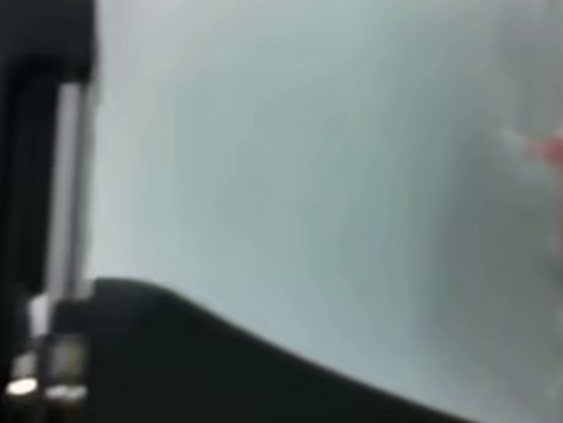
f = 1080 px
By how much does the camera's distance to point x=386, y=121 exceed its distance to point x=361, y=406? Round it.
7 cm farther.
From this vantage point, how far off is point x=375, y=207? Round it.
About 18 cm from the camera.
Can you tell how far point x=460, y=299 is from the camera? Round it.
17 cm from the camera.
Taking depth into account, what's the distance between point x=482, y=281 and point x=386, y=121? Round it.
Best guess: 3 cm.
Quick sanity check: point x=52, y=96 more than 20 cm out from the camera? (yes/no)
No
